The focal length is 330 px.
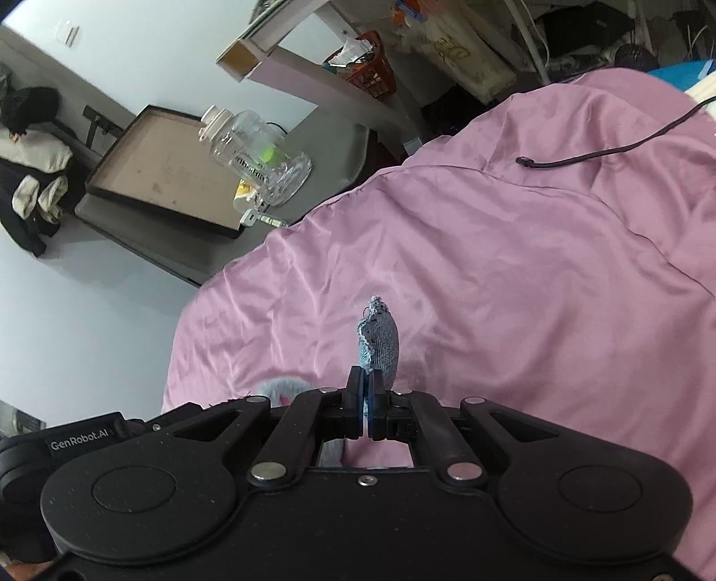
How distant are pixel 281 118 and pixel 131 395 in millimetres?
1305

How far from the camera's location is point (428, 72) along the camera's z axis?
0.63m

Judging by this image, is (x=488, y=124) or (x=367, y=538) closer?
(x=367, y=538)

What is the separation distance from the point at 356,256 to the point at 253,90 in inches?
27.82

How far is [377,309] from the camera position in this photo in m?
0.15

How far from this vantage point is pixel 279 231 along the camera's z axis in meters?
0.44

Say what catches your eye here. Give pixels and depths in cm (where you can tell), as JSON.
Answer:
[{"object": "blue denim stuffed toy", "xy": [379, 340], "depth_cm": 15.2}, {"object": "framed board", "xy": [164, 170], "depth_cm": 67.1}, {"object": "black cable", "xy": [595, 154]}]

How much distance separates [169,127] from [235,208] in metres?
0.37

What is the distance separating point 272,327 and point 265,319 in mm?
26

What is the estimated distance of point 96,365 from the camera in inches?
42.45

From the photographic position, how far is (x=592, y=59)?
1.417 feet

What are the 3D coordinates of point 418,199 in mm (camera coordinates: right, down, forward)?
(46, -86, 290)

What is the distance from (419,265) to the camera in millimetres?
262

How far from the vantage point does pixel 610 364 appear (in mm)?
150

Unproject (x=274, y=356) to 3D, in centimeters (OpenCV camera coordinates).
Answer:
(-10.2, 6.9, 35.5)

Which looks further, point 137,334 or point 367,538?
point 137,334

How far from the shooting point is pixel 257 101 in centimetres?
75.1

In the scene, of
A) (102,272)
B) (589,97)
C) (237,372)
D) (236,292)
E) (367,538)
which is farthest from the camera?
(102,272)
